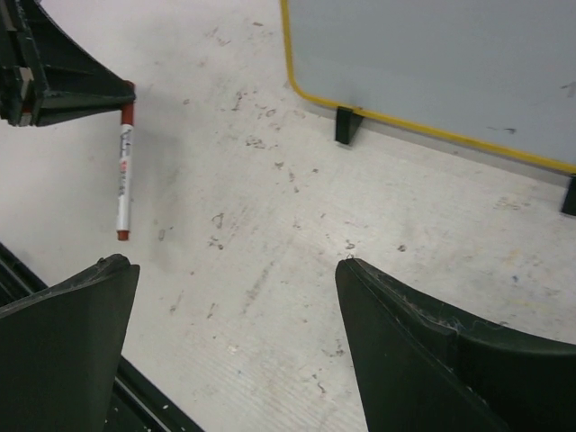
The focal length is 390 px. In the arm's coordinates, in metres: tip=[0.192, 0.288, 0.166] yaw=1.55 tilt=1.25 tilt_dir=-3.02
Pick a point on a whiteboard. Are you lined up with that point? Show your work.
Whiteboard: at (496, 74)
Where the gripper would land if it went straight down: (324, 308)
Error right in the picture ≈ 0.124 m
Error up in the picture ≈ 0.123 m
Picture right, in the arm's axes = (cos(yaw), sin(yaw)) = (cos(1.55), sin(1.55)) = (0.021, 1.000)
Picture up, in the arm's axes = (-sin(yaw), cos(yaw)) = (-1.000, 0.021)
Move = error right × picture right + error up × picture up = 0.124 × (0.021, 1.000) + 0.123 × (-1.000, 0.021) = (-0.120, 0.127) m
Goal = tip + move = (0.192, 0.288) + (-0.120, 0.127) = (0.072, 0.415) m
Length of the move = √((-0.120)² + 0.127²) = 0.175 m
Lined up (within 0.02 m)? 0.175 ≥ 0.02, so no
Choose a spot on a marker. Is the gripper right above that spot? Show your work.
Marker: at (127, 112)
Where the gripper would land if it went straight down: (324, 308)
Error right in the picture ≈ -0.142 m
Error up in the picture ≈ 0.163 m
Picture right, in the arm's axes = (cos(yaw), sin(yaw)) = (cos(1.55), sin(1.55)) = (0.021, 1.000)
Picture up, in the arm's axes = (-sin(yaw), cos(yaw)) = (-1.000, 0.021)
Move = error right × picture right + error up × picture up = -0.142 × (0.021, 1.000) + 0.163 × (-1.000, 0.021) = (-0.166, -0.139) m
Goal = tip + move = (0.192, 0.288) + (-0.166, -0.139) = (0.026, 0.149) m
Length of the move = √((-0.166)² + (-0.139)²) = 0.217 m
Lined up (within 0.02 m)? 0.217 ≥ 0.02, so no
